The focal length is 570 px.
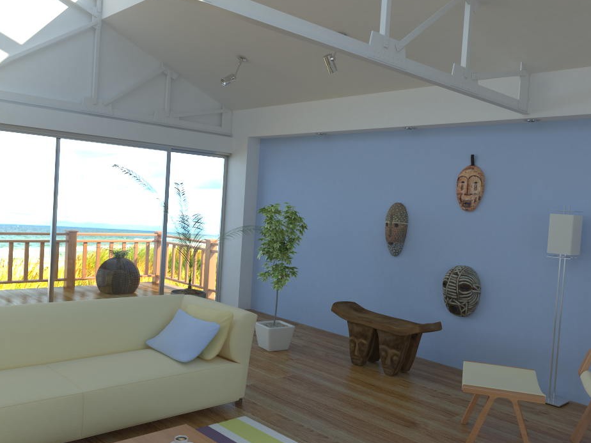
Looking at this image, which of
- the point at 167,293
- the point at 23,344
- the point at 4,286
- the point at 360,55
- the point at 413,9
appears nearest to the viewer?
the point at 360,55

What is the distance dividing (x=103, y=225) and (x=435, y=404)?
4.06 m

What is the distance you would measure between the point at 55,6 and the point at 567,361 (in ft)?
19.2

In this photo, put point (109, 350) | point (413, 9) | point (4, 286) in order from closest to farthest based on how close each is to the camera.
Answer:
point (109, 350), point (413, 9), point (4, 286)

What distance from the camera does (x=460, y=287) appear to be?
4.95m

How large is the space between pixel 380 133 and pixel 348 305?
1.81 metres

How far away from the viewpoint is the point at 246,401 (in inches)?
156

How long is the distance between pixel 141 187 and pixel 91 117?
975mm

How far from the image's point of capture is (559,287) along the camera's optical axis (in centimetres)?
449

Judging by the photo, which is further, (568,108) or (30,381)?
(568,108)

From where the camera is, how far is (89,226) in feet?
20.4

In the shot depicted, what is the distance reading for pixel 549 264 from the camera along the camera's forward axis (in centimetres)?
455

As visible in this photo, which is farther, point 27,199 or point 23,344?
point 27,199

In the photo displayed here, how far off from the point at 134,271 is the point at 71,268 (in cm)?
74

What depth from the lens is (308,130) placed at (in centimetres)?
635

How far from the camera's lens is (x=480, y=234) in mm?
5005

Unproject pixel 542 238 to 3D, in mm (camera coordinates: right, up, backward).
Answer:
(2009, -136, -4598)

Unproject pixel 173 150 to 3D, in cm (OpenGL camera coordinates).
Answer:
(-148, 86, -690)

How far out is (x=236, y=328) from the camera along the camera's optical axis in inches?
148

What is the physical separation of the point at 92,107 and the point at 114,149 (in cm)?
51

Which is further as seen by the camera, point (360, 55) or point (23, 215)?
point (23, 215)

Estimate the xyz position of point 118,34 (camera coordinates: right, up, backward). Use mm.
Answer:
(-1963, 2081, -6337)

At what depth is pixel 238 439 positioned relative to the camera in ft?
10.8
